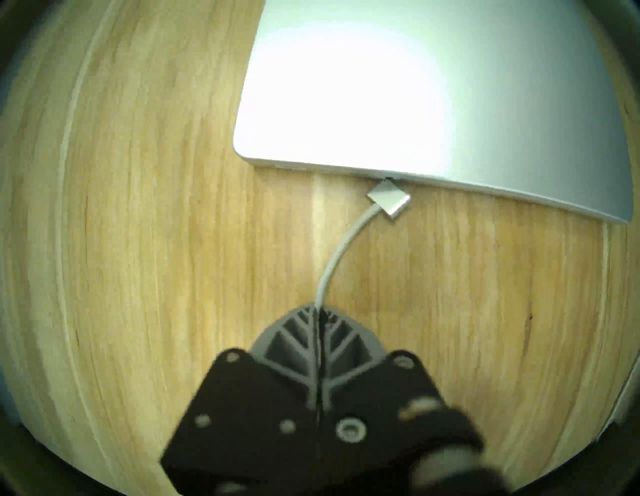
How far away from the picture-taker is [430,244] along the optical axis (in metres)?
0.114

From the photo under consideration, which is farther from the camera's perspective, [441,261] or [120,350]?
[120,350]

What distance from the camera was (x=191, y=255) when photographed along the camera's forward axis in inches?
5.12

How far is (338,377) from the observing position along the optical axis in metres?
0.069

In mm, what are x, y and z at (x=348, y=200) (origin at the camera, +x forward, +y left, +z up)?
(119, -16, 21)

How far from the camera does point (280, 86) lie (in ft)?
0.349

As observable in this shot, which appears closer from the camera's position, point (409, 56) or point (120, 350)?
point (409, 56)

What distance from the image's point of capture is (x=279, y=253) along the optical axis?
0.124 meters

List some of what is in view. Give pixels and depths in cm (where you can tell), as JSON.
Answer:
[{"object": "MacBook", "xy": [398, 96], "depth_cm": 10.0}, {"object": "flat silver-white connector", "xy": [388, 200], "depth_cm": 11.0}, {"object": "charging cable", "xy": [337, 255]}]

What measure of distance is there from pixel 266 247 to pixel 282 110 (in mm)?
66

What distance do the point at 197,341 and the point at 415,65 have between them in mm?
178

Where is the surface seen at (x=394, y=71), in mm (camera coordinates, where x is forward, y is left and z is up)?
(100, -35, 77)

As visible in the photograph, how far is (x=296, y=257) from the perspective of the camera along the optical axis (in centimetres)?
12.2

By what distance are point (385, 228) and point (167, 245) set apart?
0.120m

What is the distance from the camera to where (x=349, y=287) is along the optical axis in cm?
11.9

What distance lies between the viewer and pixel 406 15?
0.099m

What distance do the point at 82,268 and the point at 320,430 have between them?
18.9cm
